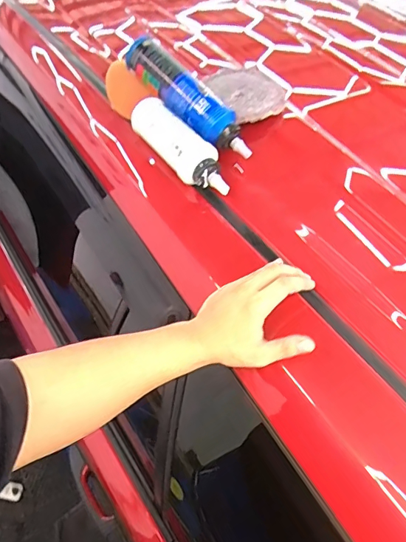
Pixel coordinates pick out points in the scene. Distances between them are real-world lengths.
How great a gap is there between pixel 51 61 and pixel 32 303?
52.09 inches

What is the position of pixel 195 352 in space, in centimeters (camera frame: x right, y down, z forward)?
(-0.8, 8.8, 46.3)

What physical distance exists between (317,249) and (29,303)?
5.772 feet

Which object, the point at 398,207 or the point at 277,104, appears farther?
the point at 398,207

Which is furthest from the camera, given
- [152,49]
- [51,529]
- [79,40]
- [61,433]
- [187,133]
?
[79,40]

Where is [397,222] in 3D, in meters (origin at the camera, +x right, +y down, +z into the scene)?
(1.089, -0.271, 2.412)

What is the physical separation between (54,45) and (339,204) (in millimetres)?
1684

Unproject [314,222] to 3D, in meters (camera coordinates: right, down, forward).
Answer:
(0.675, -0.294, 2.620)

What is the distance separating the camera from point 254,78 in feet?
2.409

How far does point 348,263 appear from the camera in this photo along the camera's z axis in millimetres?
2560

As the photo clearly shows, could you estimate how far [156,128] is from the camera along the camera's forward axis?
62.3 centimetres

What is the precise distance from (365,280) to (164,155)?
2201 mm

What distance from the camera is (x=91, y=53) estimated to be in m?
2.220

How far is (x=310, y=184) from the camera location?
2.480 m

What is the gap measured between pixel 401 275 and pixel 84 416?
89.25 inches

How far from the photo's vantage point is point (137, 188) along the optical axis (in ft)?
8.213

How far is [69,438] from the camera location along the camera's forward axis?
390 mm

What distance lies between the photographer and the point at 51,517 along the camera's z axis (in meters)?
1.945

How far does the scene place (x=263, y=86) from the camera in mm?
720

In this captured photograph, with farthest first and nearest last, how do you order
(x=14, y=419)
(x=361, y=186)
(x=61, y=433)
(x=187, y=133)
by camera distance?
(x=361, y=186)
(x=187, y=133)
(x=61, y=433)
(x=14, y=419)

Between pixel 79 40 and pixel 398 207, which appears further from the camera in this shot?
pixel 398 207

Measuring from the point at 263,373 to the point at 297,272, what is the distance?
1.444 feet

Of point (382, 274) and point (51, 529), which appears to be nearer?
point (51, 529)
